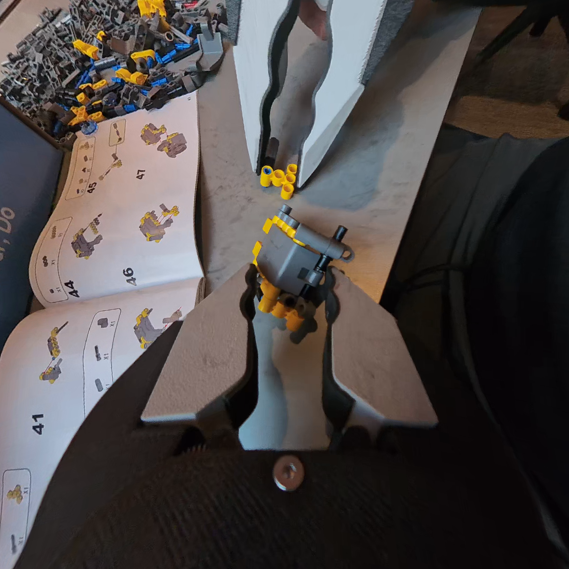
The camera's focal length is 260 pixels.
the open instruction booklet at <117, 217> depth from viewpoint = 19.4 cm
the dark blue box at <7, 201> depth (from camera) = 19.9 cm
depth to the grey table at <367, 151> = 18.0 cm
